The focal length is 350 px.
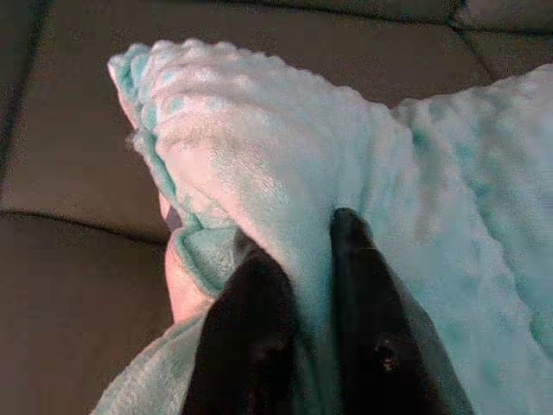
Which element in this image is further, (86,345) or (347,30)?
(347,30)

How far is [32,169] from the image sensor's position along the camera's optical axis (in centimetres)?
24.8

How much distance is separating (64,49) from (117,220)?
0.18 m

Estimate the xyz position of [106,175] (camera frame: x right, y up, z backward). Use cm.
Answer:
(-13.1, 2.6, -25.8)

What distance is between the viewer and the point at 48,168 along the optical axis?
251 mm

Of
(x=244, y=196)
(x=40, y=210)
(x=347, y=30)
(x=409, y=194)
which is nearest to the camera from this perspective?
(x=244, y=196)

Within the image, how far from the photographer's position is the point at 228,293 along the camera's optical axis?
66mm

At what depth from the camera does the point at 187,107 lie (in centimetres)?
10.7

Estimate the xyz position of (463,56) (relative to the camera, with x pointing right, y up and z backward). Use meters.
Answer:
(0.226, 0.194, -0.437)

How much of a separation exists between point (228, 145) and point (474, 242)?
0.09m

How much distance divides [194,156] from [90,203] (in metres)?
0.19

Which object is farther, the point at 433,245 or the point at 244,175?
the point at 433,245

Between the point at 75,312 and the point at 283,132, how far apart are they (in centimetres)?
18.6

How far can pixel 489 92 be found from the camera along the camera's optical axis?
17.6 centimetres

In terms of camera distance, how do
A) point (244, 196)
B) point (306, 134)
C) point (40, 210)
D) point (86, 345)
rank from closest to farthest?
point (244, 196) → point (306, 134) → point (86, 345) → point (40, 210)

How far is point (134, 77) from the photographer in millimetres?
150

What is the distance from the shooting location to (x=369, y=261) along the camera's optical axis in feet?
0.23

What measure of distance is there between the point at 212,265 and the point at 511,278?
0.10 m

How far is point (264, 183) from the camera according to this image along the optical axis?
79mm

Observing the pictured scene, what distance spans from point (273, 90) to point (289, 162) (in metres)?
0.04

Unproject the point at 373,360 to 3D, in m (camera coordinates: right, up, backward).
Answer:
(0.015, -0.025, -0.059)

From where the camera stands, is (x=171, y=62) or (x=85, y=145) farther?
(x=85, y=145)

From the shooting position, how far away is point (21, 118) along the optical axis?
26.5cm
